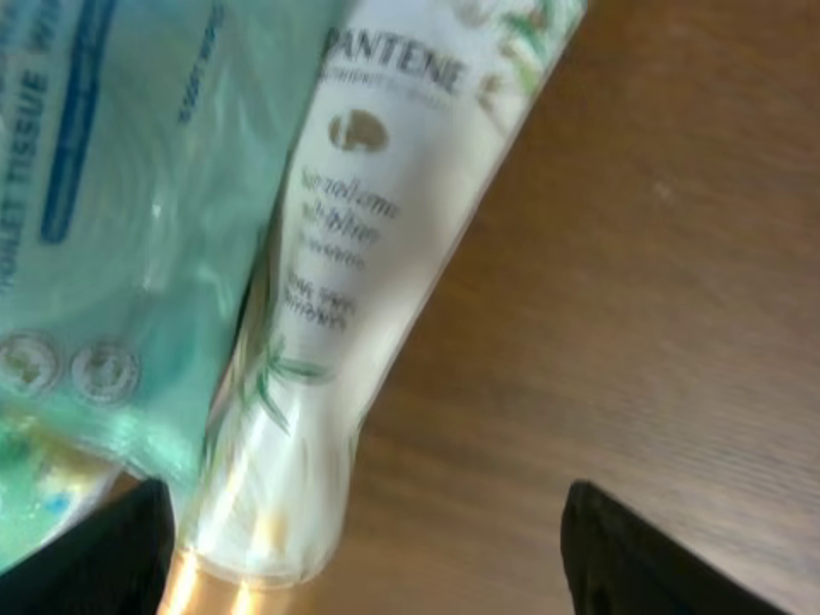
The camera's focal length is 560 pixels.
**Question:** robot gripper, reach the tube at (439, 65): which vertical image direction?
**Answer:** Up

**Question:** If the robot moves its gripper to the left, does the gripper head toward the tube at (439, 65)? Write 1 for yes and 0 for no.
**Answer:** 0

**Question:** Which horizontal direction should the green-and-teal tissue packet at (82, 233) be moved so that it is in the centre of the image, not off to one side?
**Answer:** Right

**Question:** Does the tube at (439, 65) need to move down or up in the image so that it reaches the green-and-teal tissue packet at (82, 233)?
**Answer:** Down

